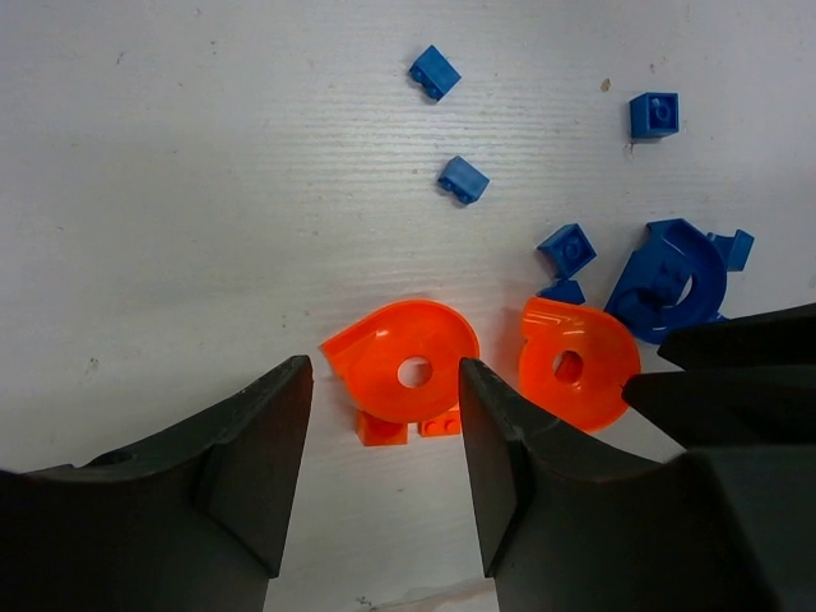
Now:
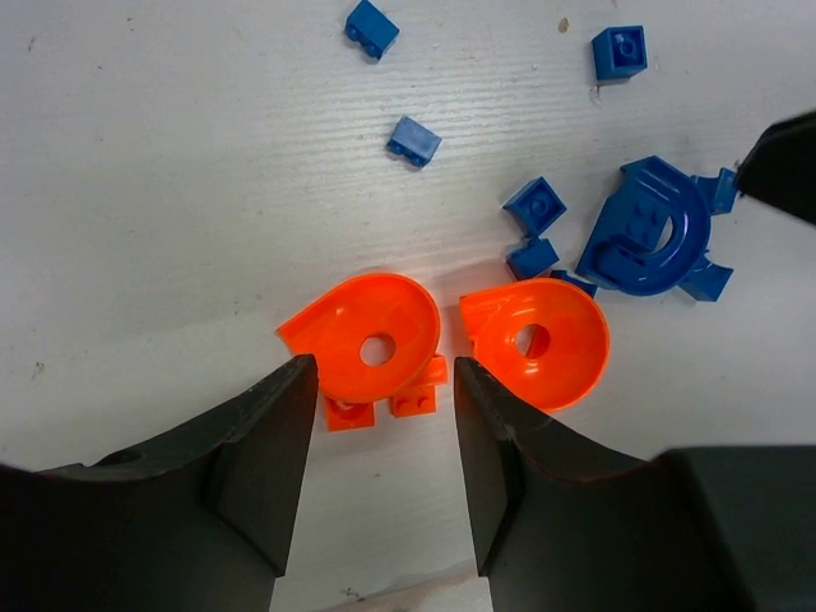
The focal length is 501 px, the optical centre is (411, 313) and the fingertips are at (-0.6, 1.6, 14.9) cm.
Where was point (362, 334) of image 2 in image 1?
[401, 357]
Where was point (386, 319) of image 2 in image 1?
[425, 344]
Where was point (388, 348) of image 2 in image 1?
[425, 372]
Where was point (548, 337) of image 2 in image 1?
[581, 365]
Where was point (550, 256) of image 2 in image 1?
[577, 297]
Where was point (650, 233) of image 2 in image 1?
[673, 289]
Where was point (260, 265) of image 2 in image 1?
[310, 283]
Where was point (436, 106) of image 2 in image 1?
[485, 149]
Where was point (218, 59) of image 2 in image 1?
[291, 87]
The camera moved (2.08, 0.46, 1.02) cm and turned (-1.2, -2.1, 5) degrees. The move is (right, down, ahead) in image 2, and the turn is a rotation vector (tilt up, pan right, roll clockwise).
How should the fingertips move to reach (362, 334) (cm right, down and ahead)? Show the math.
In image 1: (401, 357)
Lens distortion: small
With the camera's turn undone = (401, 357) rotated by (1.2, 2.1, -5) degrees = (423, 346)
Parallax in x = 423 - 362 = 61 px
Pixels from centre = 423 - 411 = 12 px
Depth = (focal length * move right - pixels from centre * move ahead) / parallax = (501 * 2.08 - 12 * 1.02) / 61 = (1042.08 - 12.24) / 61 = 1029.84 / 61 = 16.9 cm
Right of the camera = (x - centre x) * depth / focal length = (362 - 411) * 16.9 / 501 = -1.7 cm
Down from the camera = (y - centre y) * depth / focal length = (334 - 313) * 16.9 / 501 = 0.7 cm
Offset = (right, down, depth) - fingertips = (-1.7, 0.7, 16.9) - (-0.6, 1.6, 14.9) = (-1.1, -0.9, 2.0) cm
Between the fingers? no
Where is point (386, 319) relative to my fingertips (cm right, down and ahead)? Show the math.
In image 1: (425, 344)
Lens distortion: small
With the camera's turn undone = (425, 344) rotated by (1.2, 2.1, -5) degrees = (446, 331)
Parallax in x = 446 - 386 = 60 px
Pixels from centre = 446 - 411 = 35 px
Depth = (focal length * move right - pixels from centre * move ahead) / parallax = (501 * 2.08 - 35 * 1.02) / 60 = (1042.08 - 35.7) / 60 = 1006.38 / 60 = 16.8 cm
Right of the camera = (x - centre x) * depth / focal length = (386 - 411) * 16.8 / 501 = -0.8 cm
Down from the camera = (y - centre y) * depth / focal length = (319 - 313) * 16.8 / 501 = 0.2 cm
Offset = (right, down, depth) - fingertips = (-0.8, 0.2, 16.8) - (-0.6, 1.6, 14.9) = (-0.2, -1.4, 1.9) cm
Between the fingers? no
